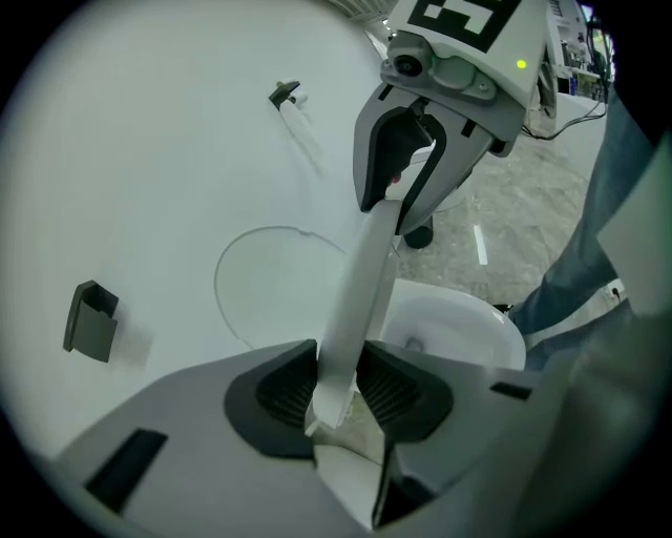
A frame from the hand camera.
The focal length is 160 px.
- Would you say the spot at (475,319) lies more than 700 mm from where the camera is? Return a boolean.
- False
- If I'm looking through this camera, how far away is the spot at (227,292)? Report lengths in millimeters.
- 272 mm.
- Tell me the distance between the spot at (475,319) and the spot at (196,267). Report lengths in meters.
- 0.813 m.
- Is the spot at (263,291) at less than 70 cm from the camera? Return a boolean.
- True
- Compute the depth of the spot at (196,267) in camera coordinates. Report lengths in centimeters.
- 37.3 cm.
